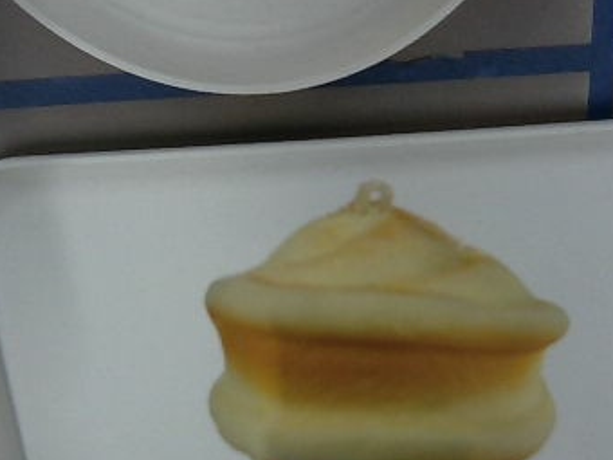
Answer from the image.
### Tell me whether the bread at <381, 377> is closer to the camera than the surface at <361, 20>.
yes

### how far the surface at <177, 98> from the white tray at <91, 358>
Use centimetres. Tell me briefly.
Between the surface at <177, 98> and the white tray at <91, 358>, the distance is 11.2 centimetres.

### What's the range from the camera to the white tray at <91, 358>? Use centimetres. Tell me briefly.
From the viewpoint of this photo, the white tray at <91, 358> is 33.7 centimetres away.

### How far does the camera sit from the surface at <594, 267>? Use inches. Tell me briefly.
From where the picture was taken, the surface at <594, 267> is about 13.1 inches away.

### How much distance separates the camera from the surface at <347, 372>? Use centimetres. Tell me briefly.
The depth of the surface at <347, 372> is 11.9 centimetres.

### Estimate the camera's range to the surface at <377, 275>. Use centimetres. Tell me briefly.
The camera sees the surface at <377, 275> at a depth of 12.0 centimetres.

